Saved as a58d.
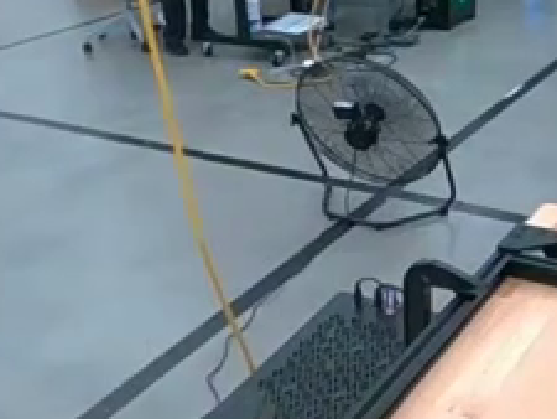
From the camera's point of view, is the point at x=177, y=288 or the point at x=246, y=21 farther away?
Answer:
point at x=246, y=21
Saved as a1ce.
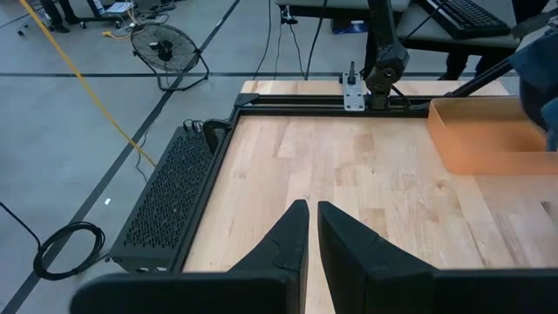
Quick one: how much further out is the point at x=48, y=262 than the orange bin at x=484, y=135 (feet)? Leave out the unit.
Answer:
2.5
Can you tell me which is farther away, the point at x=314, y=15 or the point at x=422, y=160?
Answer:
point at x=314, y=15
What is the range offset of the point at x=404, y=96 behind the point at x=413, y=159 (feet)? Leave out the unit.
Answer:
0.4
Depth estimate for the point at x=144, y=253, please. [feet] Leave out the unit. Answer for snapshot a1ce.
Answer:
2.6
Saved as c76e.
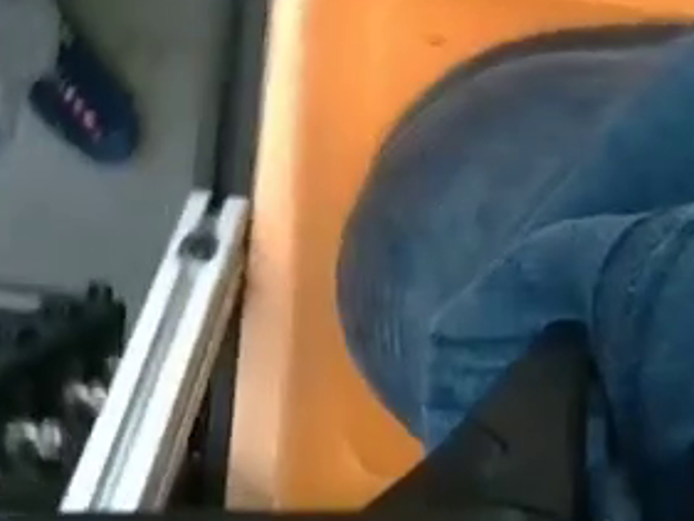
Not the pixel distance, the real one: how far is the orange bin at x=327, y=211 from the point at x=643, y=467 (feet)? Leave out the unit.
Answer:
0.7
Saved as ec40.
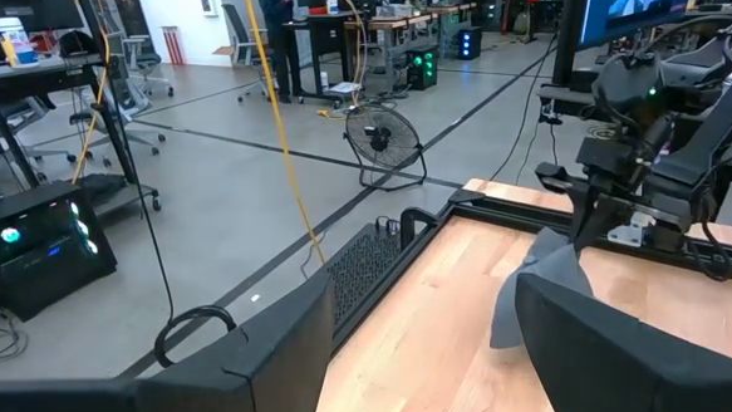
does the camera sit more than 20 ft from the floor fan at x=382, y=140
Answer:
no
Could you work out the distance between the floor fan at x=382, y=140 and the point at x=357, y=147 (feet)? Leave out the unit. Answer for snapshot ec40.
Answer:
0.7
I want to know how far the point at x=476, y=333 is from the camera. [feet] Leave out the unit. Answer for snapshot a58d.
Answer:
2.3
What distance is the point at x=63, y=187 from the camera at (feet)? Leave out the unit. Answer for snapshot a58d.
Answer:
11.1
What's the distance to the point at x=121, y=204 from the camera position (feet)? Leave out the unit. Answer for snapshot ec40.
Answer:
8.6
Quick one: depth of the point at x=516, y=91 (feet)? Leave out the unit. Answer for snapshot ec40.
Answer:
15.7
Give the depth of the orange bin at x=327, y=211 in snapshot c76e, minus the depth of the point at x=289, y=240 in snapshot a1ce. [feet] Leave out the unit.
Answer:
0.7
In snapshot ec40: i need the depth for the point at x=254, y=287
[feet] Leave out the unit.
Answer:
6.6
